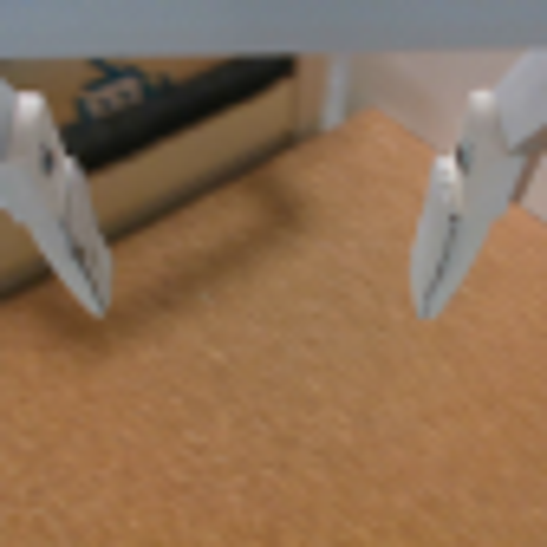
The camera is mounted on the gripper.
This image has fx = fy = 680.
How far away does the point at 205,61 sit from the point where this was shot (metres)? 0.452 metres
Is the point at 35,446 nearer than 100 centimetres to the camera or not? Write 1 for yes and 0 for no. 1
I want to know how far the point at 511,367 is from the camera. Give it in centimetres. 50.5 centimetres
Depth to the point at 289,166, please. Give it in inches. 24.8 inches
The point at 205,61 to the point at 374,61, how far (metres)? 0.255 metres
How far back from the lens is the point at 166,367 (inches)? 19.6 inches
